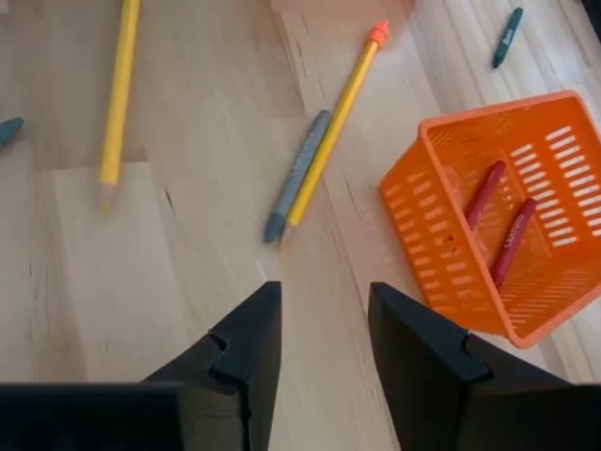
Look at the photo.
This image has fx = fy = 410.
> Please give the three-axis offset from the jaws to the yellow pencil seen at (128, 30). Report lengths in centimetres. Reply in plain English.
I'd say 9.2 cm left, 7.7 cm up and 12.7 cm forward.
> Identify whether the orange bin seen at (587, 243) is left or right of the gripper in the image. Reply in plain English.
It's right for the orange bin.
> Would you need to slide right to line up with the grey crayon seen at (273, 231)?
No
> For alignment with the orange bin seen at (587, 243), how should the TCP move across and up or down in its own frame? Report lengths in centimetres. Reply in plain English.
In gripper coordinates, pointing the fingers straight at the orange bin seen at (587, 243) calls for a shift of 18.7 cm right and 4.9 cm down.
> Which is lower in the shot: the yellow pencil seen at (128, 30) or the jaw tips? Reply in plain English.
In the shot, the jaw tips appear lower than the yellow pencil seen at (128, 30).
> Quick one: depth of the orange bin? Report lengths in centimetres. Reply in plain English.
Roughly 27.0 cm from the viewpoint.
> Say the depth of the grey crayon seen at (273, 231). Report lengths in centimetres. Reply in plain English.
Around 20.5 cm.
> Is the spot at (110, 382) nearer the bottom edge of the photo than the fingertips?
Yes.
